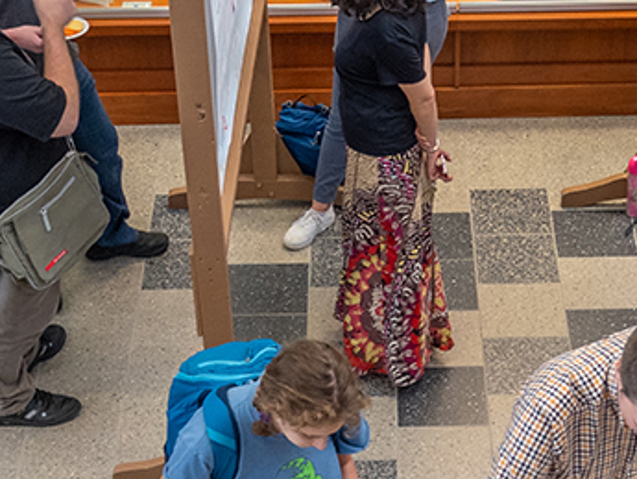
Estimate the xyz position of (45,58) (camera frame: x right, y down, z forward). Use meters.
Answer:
(-0.79, -0.53, 4.52)

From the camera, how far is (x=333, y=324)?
5.42 m

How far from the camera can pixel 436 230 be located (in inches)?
230

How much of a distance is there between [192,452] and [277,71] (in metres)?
3.51

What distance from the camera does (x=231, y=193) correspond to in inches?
171

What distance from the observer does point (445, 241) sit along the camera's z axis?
5.79m

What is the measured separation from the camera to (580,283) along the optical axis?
5.53 m

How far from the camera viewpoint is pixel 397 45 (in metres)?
4.37

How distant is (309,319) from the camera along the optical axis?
215 inches

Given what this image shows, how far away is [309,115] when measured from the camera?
6.00m

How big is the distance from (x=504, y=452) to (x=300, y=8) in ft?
11.8

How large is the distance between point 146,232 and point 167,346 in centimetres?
66

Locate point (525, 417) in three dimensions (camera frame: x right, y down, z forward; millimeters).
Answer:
(394, 336, 2891)

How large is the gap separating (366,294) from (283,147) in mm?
1363

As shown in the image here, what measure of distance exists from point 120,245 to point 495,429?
66.1 inches

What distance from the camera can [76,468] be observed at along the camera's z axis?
485 cm

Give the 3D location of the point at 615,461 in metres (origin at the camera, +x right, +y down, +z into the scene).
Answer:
(0.59, 0.44, 3.00)

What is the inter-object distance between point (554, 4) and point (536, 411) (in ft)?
12.0
